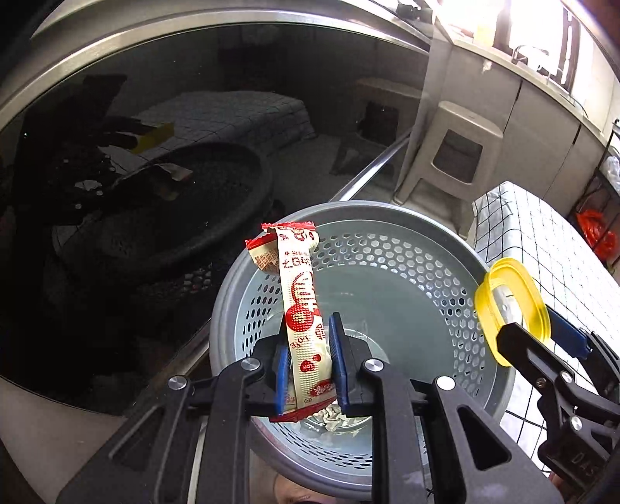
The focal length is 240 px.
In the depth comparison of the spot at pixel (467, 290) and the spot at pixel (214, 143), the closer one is the spot at pixel (467, 290).
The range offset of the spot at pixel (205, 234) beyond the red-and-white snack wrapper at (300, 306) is 10.6 cm.
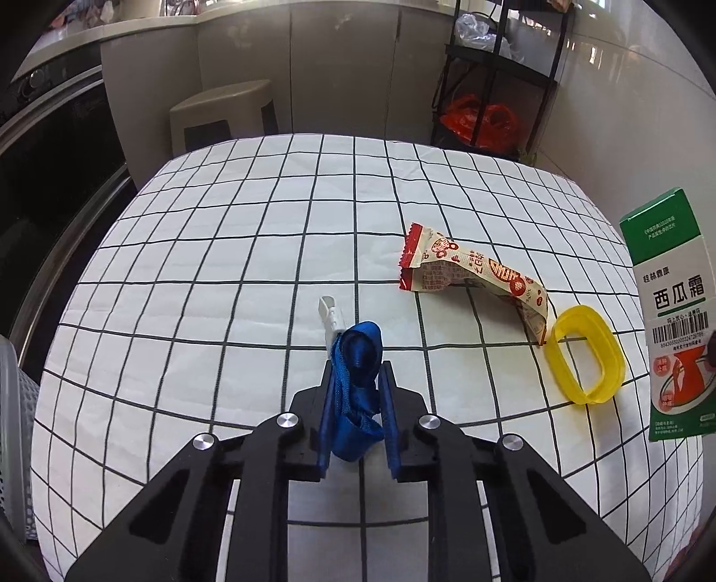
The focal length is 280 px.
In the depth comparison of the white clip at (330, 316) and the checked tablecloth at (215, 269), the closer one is the white clip.
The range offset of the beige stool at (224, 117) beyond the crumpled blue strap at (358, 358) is 41.9 cm.
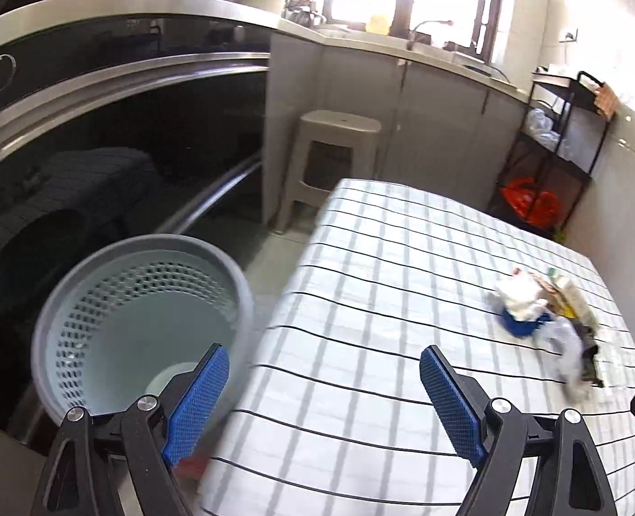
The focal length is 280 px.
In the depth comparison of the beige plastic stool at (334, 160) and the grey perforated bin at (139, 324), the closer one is the grey perforated bin.
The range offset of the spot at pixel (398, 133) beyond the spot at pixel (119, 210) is 72.3 cm.
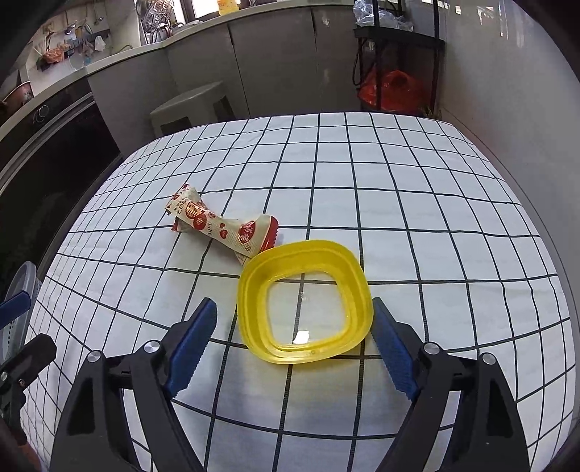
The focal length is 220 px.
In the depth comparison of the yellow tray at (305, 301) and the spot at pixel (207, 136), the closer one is the yellow tray at (305, 301).
